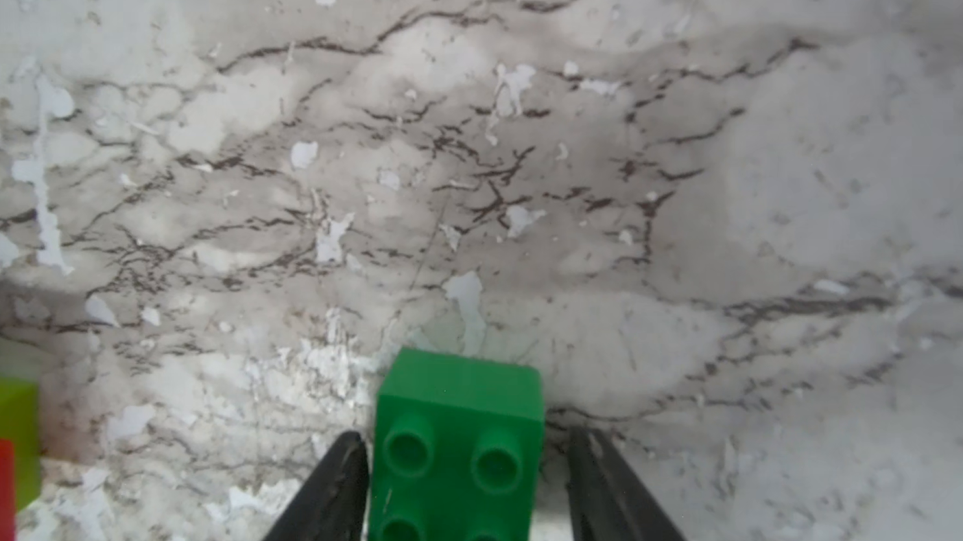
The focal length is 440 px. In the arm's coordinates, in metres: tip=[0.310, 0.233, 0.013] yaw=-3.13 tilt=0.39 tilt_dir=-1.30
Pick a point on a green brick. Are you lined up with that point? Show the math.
Green brick: pixel (459, 460)
Going straight down, the gripper lands at: (461, 460)
Error right in the image ≈ 0.001 m
Error up in the image ≈ 0.008 m
Image right, in the arm's axes = (cos(yaw), sin(yaw)) = (cos(-3.13), sin(-3.13)) = (-1.000, -0.012)
Image up, in the arm's axes = (-sin(yaw), cos(yaw)) = (0.012, -1.000)
Move = error right * image right + error up * image up = 0.001 * (-1.000, -0.012) + 0.008 * (0.012, -1.000) = (-0.001, -0.008) m
Target = tip + move = (0.310, 0.233) + (-0.001, -0.008) = (0.309, 0.225) m
Length of the move = sqrt((-0.001)^2 + (-0.008)^2) = 0.008 m
Lined up (within 0.02 m)? 0.008 < 0.02, so yes
